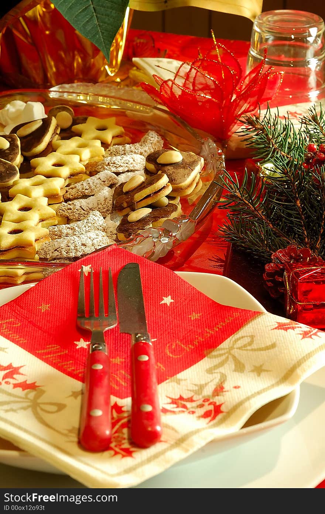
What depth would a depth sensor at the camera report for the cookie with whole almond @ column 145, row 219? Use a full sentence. From the viewpoint of this photo, the cookie with whole almond @ column 145, row 219 is 853 millimeters away.
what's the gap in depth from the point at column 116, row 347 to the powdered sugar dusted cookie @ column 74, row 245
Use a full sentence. The depth of the powdered sugar dusted cookie @ column 74, row 245 exceeds that of the point at column 116, row 347 by 186 millimeters.
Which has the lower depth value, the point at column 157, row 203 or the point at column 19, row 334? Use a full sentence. Depth-wise, of the point at column 157, row 203 and the point at column 19, row 334, the nearer is the point at column 19, row 334.
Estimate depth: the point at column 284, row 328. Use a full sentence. From where the picture was taken, the point at column 284, row 328 is about 620 millimeters away.
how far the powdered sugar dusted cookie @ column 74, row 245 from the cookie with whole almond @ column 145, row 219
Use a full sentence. The distance of the powdered sugar dusted cookie @ column 74, row 245 from the cookie with whole almond @ column 145, row 219 is about 88 millimeters.
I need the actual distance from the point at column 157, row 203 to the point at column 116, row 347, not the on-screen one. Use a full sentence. A straight line from the point at column 157, row 203 to the point at column 116, row 347 would be 301 millimeters long.
